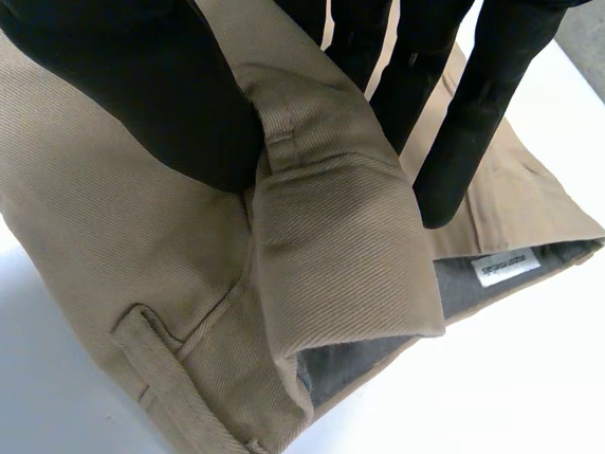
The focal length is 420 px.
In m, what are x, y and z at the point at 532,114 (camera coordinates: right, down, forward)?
(0.232, -0.113, 0.413)

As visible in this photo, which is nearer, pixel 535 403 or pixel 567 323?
pixel 535 403

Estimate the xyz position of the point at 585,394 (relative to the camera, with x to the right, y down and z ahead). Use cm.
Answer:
(17.3, 10.2, 25.5)

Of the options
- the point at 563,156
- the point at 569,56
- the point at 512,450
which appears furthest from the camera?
the point at 569,56

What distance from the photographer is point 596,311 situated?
0.30m

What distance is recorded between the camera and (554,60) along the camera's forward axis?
0.55 metres

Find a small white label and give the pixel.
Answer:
(506, 267)

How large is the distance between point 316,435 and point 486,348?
0.12 metres

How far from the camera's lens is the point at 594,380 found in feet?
0.87

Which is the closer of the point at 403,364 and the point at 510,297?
the point at 403,364

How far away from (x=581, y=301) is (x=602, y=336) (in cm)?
2.6

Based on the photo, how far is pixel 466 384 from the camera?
0.692 ft

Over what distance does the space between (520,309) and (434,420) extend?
0.11m

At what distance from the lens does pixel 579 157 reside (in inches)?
16.91

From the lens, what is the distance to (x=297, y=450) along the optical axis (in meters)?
0.16

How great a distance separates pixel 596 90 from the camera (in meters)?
0.59

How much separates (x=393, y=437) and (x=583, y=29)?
65.7 centimetres

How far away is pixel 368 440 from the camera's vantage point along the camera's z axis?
0.564ft
